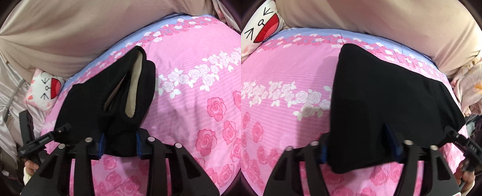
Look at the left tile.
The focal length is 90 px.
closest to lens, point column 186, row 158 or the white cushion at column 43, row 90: Point column 186, row 158.
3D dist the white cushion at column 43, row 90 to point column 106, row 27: 695 millimeters.
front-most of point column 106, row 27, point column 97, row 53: Point column 106, row 27.
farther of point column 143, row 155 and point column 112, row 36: Point column 112, row 36.
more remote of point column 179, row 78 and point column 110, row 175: Point column 179, row 78.
